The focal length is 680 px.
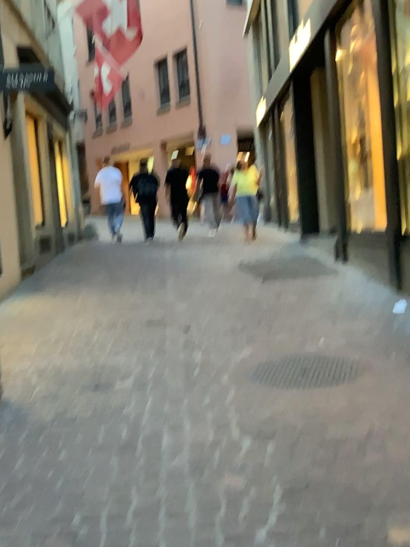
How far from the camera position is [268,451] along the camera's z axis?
3189 mm

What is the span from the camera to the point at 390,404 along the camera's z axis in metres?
3.67

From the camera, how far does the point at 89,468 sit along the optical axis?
312cm

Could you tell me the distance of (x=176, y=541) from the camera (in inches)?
95.8

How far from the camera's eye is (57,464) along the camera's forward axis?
3162 mm

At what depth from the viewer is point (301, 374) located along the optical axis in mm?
4374

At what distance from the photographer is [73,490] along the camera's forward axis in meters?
2.88

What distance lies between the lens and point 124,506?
2.72 meters

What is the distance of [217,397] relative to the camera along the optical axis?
4.08m

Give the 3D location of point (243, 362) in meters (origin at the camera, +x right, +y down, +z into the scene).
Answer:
(0.27, 0.62, 4.79)
